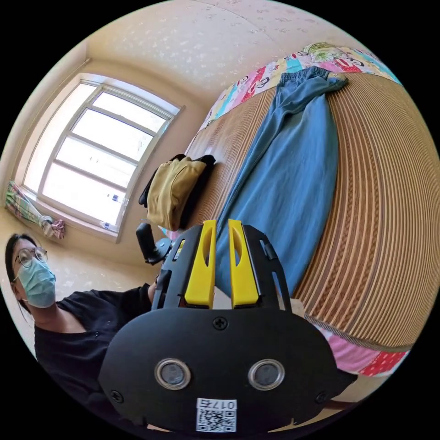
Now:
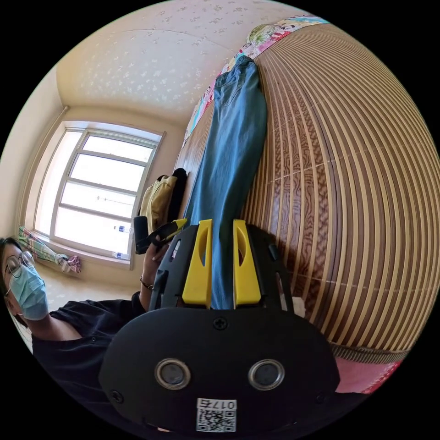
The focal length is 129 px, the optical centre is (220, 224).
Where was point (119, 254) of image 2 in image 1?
[107, 224]
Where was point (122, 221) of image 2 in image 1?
[117, 189]
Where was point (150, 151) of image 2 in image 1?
[162, 121]
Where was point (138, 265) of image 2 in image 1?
[125, 239]
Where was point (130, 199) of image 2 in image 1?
[130, 168]
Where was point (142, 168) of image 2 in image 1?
[150, 138]
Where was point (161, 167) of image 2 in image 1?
[172, 142]
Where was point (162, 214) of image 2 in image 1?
[181, 200]
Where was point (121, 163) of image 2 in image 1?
[129, 128]
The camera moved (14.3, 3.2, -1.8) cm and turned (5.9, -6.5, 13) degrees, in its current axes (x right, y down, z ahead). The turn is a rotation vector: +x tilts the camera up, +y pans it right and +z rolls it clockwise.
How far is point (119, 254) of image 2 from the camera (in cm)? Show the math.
In image 1: (107, 224)
Lens distortion: too large to triangulate
Depth ≈ 132.0 cm
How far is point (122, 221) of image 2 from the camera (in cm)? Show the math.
In image 1: (117, 189)
Lens distortion: too large to triangulate
Depth ≈ 140.8 cm
